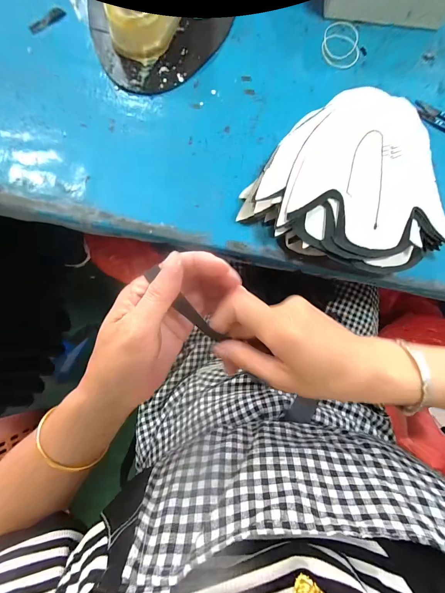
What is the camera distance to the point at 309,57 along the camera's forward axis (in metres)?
0.39

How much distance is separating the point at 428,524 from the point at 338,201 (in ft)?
0.90

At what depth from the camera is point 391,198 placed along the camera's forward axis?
297 mm

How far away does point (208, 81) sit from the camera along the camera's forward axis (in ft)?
1.23

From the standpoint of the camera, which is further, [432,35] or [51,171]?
[432,35]

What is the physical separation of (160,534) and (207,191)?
13.44 inches

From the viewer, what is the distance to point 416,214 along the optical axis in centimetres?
30.3

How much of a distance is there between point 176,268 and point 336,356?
124 mm

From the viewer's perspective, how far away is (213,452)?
0.22 m

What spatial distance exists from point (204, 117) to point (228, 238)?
17.4 centimetres

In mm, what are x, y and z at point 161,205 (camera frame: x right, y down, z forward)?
(-79, -117, 348)

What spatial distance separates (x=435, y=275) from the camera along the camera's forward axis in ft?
1.15

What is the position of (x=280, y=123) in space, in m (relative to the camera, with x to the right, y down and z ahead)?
(0.080, -0.236, 0.369)

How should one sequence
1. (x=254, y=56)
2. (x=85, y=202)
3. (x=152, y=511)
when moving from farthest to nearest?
(x=254, y=56) > (x=85, y=202) > (x=152, y=511)

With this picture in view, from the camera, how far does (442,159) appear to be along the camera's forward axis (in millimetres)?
377

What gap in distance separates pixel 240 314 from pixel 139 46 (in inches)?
15.91

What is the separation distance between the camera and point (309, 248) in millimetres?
310

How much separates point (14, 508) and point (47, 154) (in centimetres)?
39.2

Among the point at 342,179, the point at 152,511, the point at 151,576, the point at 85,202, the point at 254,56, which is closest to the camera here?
the point at 151,576

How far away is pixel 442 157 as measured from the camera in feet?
1.24

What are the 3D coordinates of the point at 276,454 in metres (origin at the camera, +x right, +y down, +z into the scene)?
(0.041, 0.119, 0.202)

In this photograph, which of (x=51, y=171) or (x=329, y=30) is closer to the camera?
(x=51, y=171)

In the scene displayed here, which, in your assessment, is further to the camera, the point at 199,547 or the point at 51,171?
the point at 51,171
